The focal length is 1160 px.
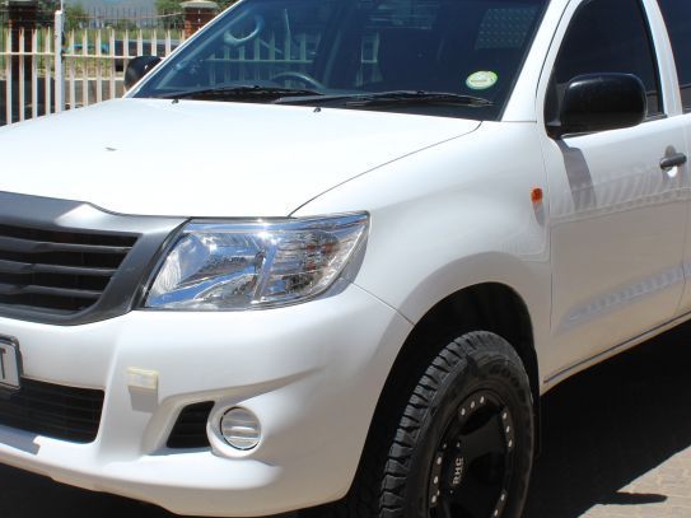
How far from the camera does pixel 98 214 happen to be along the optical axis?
2979 mm

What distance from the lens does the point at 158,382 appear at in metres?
2.86

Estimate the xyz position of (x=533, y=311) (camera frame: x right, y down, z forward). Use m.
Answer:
(0.60, 0.17, 3.71)

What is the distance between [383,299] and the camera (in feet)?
9.90

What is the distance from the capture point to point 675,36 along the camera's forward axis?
4815 mm

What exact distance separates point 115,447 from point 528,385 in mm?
1329

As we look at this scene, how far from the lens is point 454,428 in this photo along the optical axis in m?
3.33

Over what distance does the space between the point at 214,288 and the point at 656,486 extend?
239 centimetres

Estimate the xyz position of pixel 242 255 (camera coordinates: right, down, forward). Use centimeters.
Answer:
(-26, -1, 292)

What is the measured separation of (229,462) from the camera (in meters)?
2.90

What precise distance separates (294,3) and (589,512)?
2316 millimetres

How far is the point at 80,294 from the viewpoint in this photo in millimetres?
2974

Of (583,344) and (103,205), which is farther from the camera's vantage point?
(583,344)

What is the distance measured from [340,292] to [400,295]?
0.19 meters

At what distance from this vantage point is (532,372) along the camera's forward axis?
382 cm

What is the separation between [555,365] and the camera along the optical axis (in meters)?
3.97

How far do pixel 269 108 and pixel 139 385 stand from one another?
53.5 inches

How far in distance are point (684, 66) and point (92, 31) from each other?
10881 mm

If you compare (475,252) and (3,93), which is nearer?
(475,252)

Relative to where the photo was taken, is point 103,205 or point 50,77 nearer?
point 103,205

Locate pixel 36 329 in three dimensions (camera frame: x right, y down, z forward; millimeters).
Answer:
(-790, 179, 2993)

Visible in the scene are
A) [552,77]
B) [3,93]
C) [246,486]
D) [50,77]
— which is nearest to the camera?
[246,486]

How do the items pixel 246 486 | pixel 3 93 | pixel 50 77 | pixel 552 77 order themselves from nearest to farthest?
pixel 246 486
pixel 552 77
pixel 50 77
pixel 3 93
